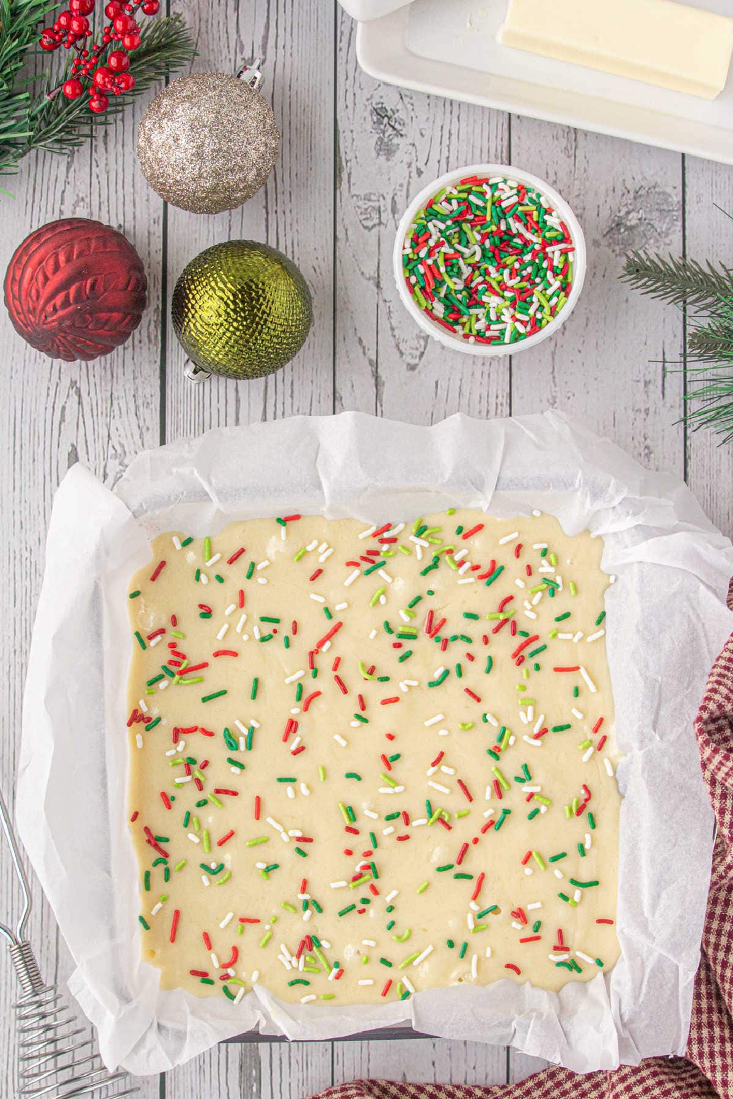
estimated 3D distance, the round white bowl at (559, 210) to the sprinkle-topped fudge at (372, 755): 240 mm
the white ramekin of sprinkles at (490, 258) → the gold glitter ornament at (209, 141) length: 126 mm
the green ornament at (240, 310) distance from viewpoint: 600 mm
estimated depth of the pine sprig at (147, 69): 644 mm
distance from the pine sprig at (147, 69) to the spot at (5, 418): 160 mm
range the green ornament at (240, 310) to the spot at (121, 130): 118 mm
